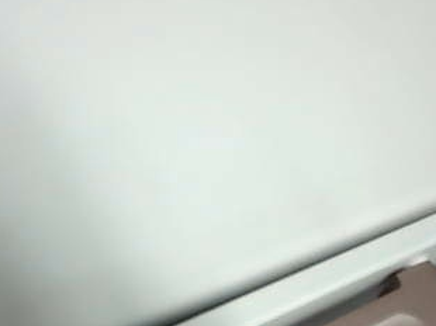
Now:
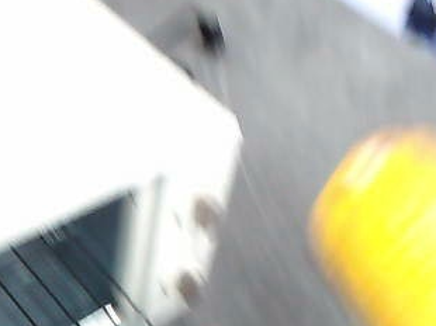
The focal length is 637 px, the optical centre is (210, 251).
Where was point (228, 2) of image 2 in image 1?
out of view
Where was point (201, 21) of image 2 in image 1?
out of view
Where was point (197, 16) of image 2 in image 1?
out of view
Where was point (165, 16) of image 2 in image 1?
out of view
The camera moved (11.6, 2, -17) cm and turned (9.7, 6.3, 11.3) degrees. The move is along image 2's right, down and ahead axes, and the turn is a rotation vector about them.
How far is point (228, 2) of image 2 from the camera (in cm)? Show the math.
Same point in image 1: out of view, so can't triangulate
Depth by eye ~ 88.3 cm
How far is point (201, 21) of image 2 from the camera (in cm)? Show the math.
Same point in image 1: out of view, so can't triangulate
Depth by eye ~ 82.0 cm
